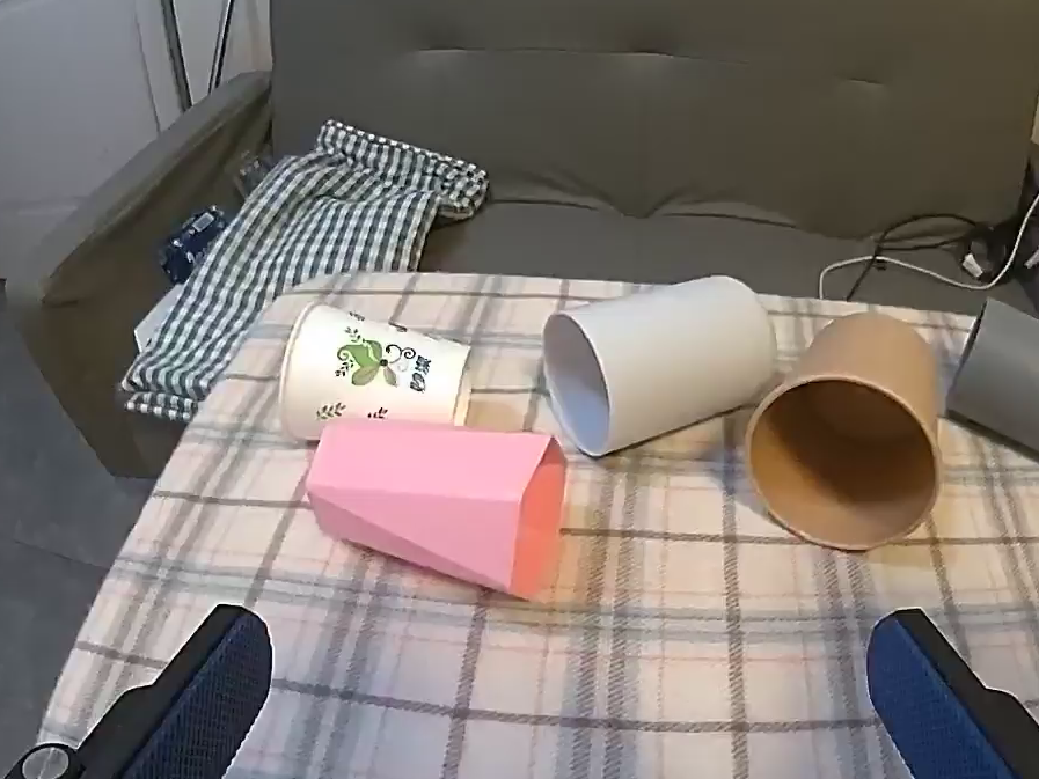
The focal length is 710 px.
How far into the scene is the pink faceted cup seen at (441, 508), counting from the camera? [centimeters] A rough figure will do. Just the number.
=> 26
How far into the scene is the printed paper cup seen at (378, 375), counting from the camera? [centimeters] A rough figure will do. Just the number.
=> 31
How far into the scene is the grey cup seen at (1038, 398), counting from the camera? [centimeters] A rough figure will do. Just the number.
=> 32
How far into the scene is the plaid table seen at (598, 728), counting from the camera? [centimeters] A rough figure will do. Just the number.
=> 24
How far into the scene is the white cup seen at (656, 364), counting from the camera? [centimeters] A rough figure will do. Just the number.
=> 31
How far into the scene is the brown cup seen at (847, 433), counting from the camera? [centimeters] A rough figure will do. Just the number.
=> 35
